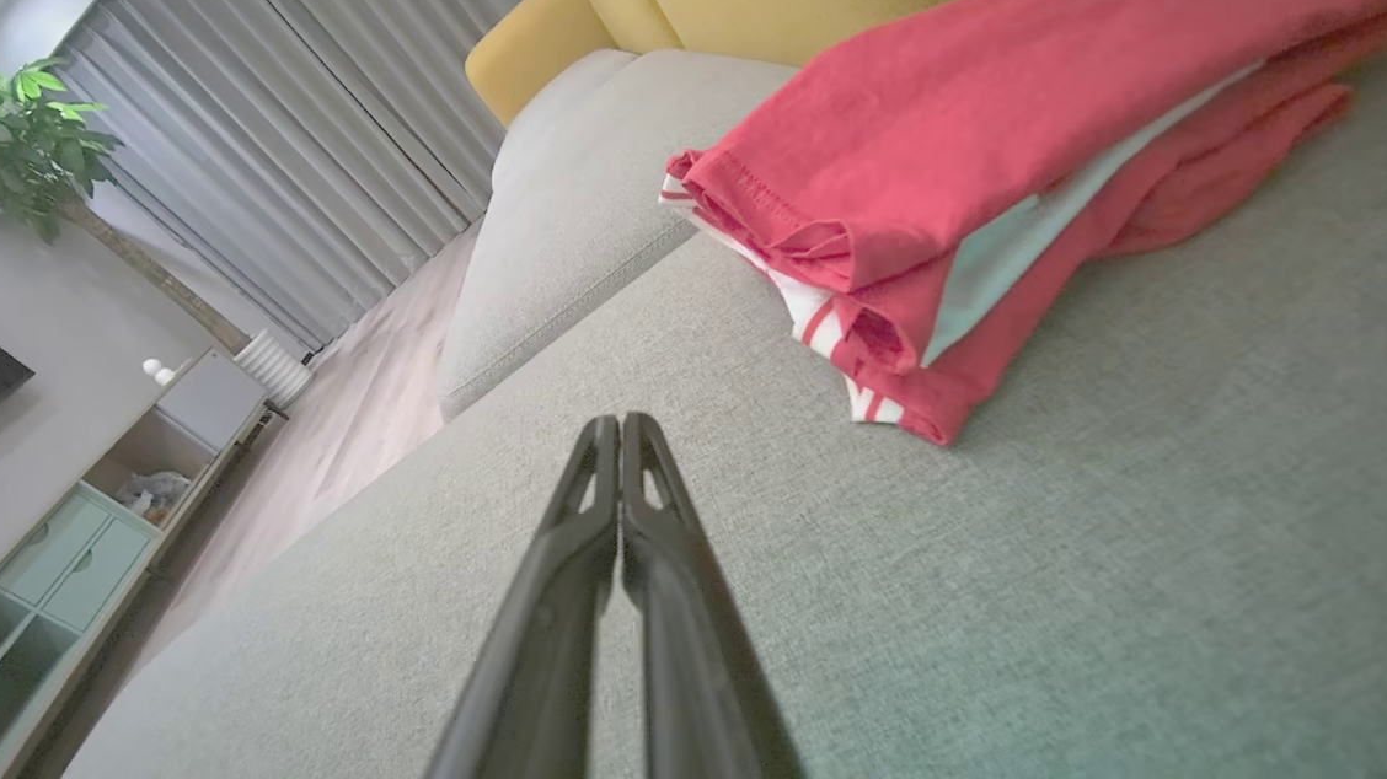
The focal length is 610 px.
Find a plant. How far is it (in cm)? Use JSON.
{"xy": [12, 139], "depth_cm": 242.6}
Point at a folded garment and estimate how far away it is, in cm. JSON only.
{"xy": [996, 165], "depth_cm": 15.8}
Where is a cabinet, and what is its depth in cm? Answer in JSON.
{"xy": [71, 533], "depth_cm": 189.1}
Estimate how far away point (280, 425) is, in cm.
300.9
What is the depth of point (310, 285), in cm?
378.6
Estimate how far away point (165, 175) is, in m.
3.398
